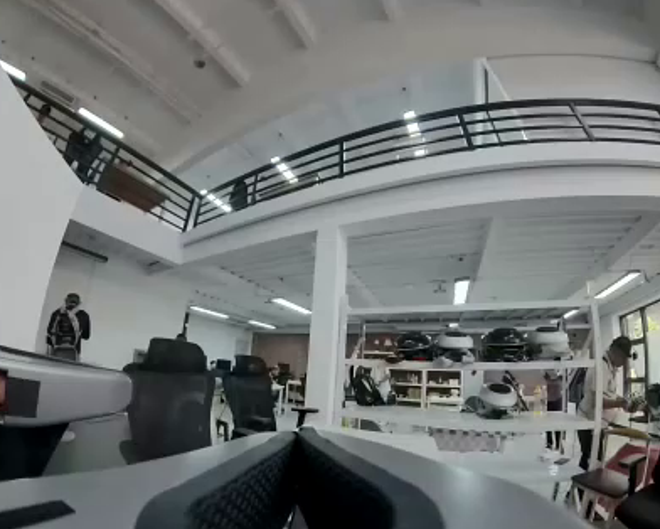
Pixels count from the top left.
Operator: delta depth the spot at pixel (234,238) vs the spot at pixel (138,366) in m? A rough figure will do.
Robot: Approx. 1.9 m
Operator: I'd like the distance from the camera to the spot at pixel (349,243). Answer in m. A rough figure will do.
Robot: Approx. 3.2 m
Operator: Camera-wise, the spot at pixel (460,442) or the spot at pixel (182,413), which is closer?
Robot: The spot at pixel (182,413)
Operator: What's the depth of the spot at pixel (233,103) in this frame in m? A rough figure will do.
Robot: Approx. 4.5 m
